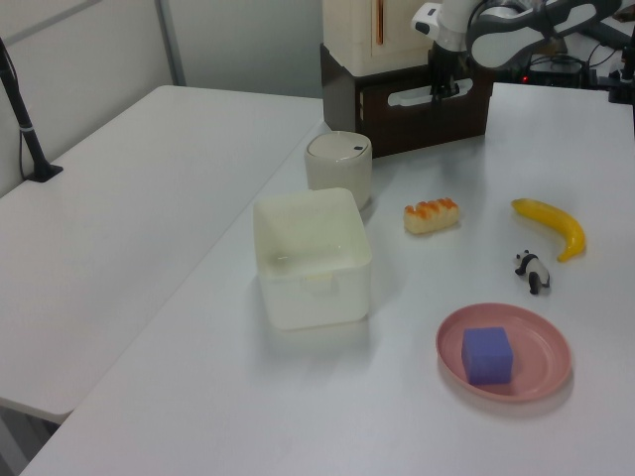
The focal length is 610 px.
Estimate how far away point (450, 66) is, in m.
1.228
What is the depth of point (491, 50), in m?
1.035
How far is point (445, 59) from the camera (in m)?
1.216
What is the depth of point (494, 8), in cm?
104.5
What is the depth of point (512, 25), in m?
1.002
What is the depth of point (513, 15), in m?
1.019
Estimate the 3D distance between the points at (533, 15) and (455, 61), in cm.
25.2
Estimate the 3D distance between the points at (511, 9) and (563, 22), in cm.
10.5
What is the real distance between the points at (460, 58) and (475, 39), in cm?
16.9
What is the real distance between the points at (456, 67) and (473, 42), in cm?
18.4
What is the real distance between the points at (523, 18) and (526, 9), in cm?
6.9
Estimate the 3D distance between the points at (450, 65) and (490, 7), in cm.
18.2
